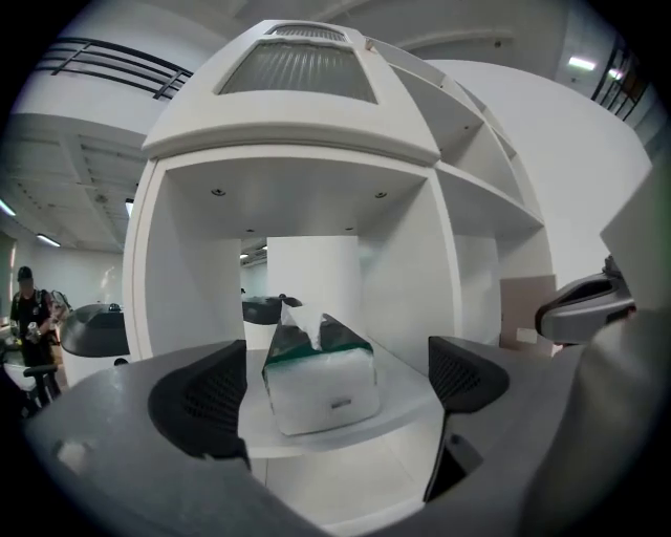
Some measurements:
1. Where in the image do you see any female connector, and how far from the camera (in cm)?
This photo doesn't show any female connector.
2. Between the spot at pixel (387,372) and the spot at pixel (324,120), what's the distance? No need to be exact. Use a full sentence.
As the crow flies, the spot at pixel (387,372) to the spot at pixel (324,120) is 27 cm.
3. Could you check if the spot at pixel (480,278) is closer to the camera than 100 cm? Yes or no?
Yes.
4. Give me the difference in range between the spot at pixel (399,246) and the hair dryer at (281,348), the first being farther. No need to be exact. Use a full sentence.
I can't spot any hair dryer.
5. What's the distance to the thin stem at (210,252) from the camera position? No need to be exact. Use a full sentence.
I can't find the thin stem in this picture.
